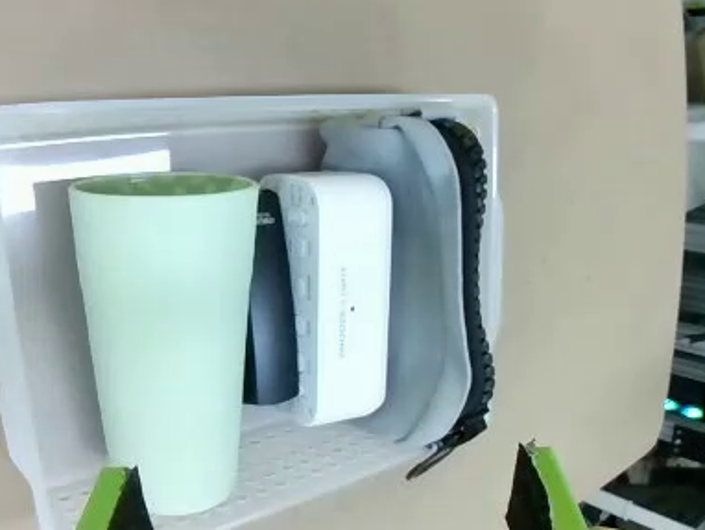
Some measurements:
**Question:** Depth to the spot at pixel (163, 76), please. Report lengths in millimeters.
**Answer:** Depth: 311 millimeters.

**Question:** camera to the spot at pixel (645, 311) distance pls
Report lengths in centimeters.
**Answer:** Close to 57.8 centimeters.

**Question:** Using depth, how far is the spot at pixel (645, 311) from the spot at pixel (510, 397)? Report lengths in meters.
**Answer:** They're about 0.182 meters apart.

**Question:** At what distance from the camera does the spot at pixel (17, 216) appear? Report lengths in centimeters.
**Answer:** Roughly 28.4 centimeters from the viewpoint.

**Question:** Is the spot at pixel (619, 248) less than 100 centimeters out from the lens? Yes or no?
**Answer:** yes

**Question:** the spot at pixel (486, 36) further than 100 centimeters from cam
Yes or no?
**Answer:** no

